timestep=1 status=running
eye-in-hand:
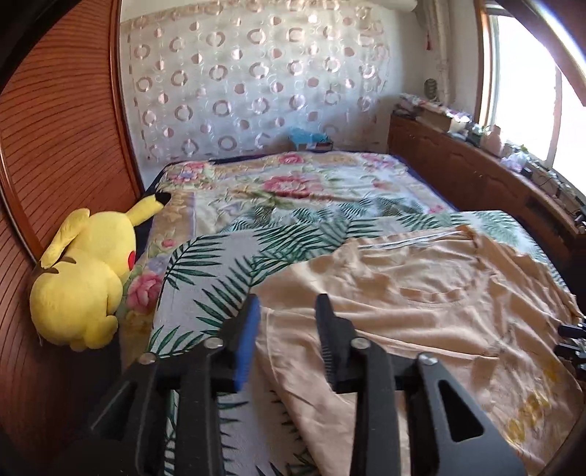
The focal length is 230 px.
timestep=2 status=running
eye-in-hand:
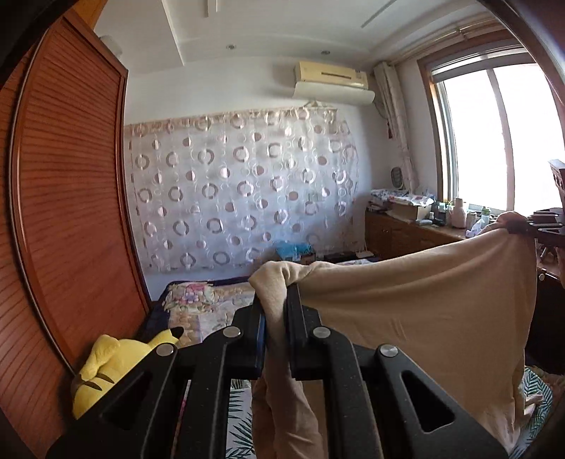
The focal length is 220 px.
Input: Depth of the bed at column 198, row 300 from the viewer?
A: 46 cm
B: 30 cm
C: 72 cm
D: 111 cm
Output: D
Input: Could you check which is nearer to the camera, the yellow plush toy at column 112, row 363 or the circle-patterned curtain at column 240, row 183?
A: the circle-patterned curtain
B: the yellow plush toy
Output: B
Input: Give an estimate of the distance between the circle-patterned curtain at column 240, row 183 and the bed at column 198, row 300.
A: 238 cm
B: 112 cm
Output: B
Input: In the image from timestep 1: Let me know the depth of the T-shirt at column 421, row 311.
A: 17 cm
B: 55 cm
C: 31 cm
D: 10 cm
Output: A
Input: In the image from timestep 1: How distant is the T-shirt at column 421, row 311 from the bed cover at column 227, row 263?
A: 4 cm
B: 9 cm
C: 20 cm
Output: C
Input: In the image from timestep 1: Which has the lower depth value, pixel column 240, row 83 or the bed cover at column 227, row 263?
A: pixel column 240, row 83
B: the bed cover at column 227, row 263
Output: B
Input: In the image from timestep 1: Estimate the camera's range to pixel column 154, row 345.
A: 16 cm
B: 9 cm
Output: A
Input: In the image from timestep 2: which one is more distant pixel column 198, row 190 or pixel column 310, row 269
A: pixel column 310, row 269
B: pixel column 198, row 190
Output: B
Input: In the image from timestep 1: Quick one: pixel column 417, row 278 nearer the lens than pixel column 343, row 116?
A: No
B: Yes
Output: B
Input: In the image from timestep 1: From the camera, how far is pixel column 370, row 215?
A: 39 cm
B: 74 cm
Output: B
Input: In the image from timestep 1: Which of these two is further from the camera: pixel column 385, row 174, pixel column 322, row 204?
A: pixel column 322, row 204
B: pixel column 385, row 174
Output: B
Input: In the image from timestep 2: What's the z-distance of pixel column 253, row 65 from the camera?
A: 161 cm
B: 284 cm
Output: A
